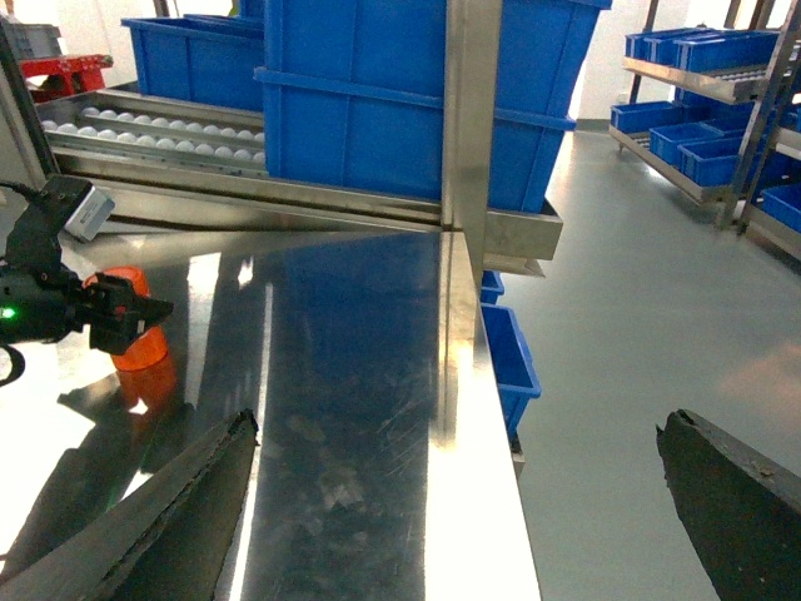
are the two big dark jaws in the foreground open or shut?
They're open, with a wide gap between them.
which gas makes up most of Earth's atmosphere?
Nitrogen
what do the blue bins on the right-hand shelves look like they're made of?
They look like they're made of plastic.
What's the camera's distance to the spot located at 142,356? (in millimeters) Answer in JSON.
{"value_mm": 451}
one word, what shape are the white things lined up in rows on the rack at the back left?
Round
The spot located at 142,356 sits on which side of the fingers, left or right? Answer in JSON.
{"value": "left"}
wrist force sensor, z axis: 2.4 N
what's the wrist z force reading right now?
2.4 N
